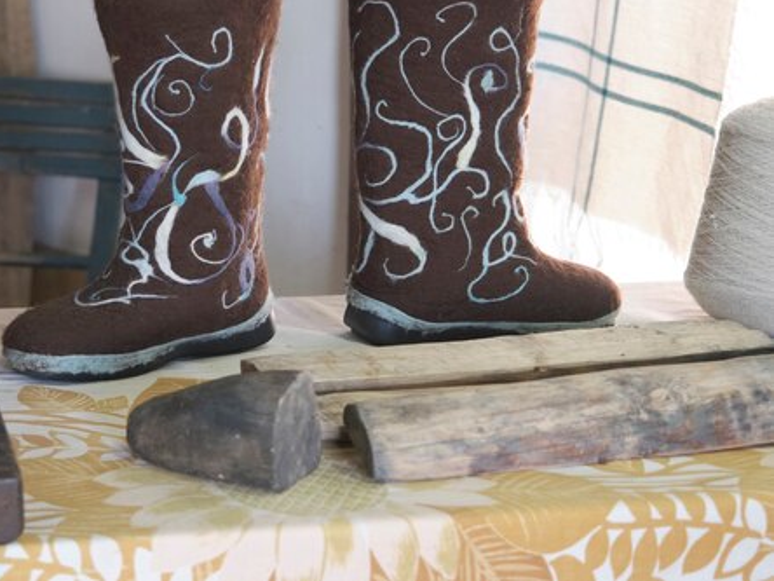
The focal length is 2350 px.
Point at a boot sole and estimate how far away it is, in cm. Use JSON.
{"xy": [424, 332], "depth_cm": 204.5}
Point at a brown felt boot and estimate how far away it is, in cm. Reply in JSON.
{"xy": [175, 180], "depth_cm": 197.0}
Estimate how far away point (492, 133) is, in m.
2.032
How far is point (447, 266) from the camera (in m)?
2.037
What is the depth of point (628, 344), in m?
1.953
